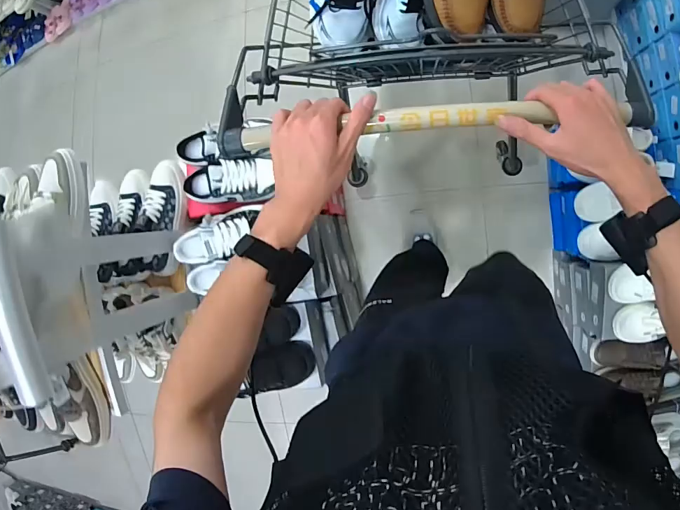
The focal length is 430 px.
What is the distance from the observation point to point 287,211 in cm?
41.3

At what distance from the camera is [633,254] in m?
0.368

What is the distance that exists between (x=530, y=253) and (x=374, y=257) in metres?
0.541

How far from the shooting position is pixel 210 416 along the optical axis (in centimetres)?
37.1

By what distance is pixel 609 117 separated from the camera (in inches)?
14.22

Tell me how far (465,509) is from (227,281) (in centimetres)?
28.4

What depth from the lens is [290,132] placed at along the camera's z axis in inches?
17.24

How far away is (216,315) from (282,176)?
0.154 metres

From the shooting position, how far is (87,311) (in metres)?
0.725

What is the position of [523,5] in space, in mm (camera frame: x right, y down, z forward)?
(259, -381, 528)

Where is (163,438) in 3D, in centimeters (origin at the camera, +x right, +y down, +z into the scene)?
(-15.7, 15.3, 32.4)

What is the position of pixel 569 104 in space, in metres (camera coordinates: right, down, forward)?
(0.224, -0.155, 0.370)

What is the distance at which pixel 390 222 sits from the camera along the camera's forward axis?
144.7cm

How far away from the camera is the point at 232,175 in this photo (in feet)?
3.101

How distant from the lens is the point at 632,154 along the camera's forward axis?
1.134 ft

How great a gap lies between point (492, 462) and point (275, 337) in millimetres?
772
